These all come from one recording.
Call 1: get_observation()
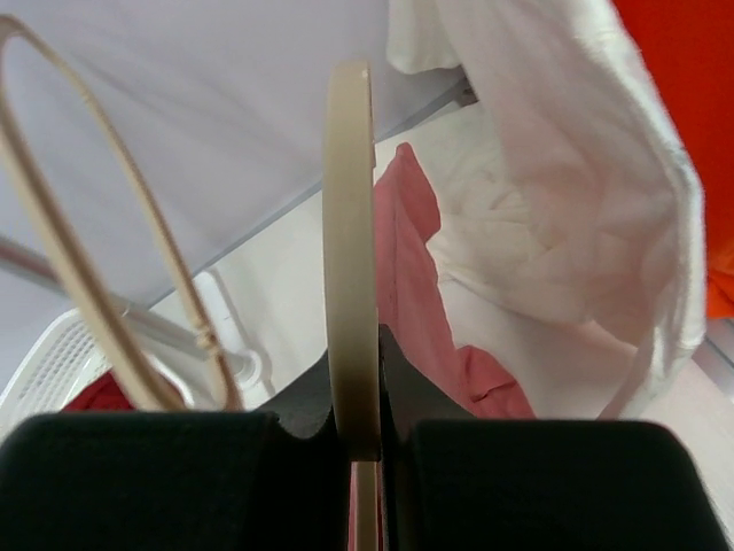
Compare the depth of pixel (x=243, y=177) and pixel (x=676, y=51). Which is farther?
pixel (x=243, y=177)
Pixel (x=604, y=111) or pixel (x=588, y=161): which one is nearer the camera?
pixel (x=604, y=111)
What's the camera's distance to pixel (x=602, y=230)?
29.2 centimetres
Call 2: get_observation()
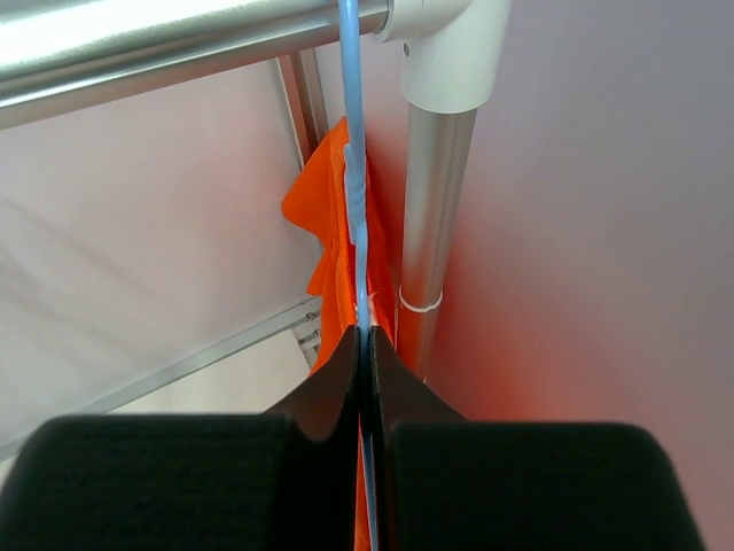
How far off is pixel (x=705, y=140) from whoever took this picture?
11.3 centimetres
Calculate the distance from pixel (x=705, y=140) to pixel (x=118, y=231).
43.5 centimetres
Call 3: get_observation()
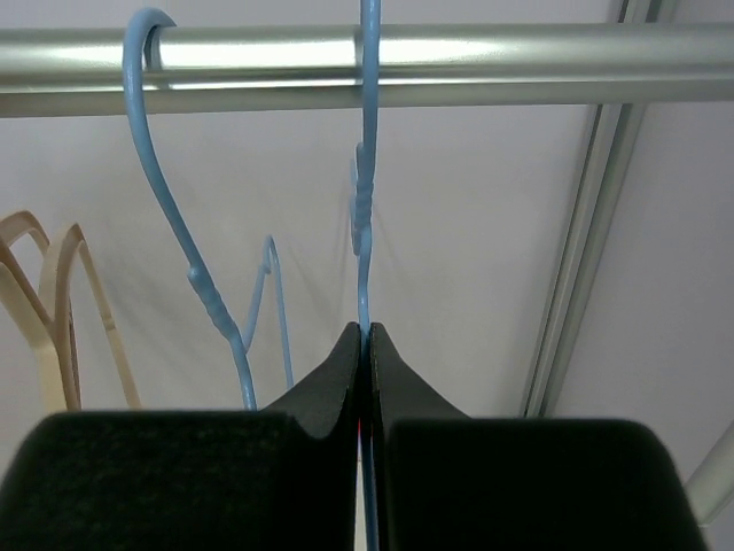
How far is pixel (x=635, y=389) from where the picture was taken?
40.3 centimetres
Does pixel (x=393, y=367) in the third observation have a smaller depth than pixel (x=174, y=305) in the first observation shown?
yes
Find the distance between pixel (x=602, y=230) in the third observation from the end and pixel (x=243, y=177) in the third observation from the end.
50.5 centimetres
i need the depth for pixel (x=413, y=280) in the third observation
46.0 centimetres
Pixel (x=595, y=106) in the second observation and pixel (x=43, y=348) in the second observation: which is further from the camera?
pixel (x=43, y=348) in the second observation
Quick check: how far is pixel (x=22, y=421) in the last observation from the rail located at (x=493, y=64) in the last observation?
63.0 centimetres
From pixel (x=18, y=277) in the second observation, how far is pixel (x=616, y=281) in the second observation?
46.6 centimetres
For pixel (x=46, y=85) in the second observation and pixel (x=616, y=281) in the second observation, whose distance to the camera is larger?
pixel (x=616, y=281) in the second observation
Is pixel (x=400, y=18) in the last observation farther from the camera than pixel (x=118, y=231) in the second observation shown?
no
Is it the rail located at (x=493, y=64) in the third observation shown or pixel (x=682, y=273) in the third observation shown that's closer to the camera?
the rail located at (x=493, y=64) in the third observation shown
